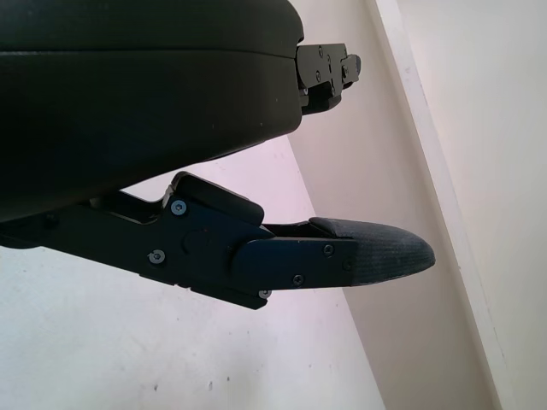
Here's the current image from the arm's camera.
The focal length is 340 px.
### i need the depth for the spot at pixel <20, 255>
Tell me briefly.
Roughly 5.9 inches.

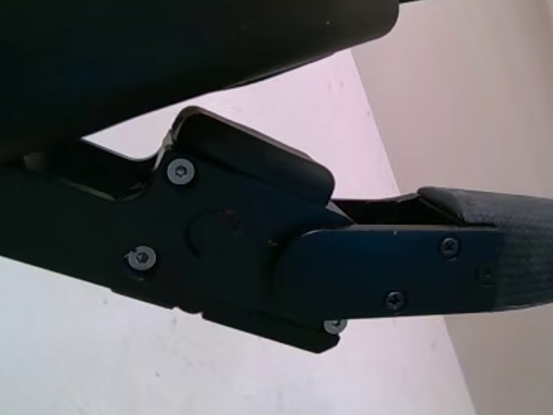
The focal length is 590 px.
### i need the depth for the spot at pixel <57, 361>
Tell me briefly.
Roughly 7.8 inches.

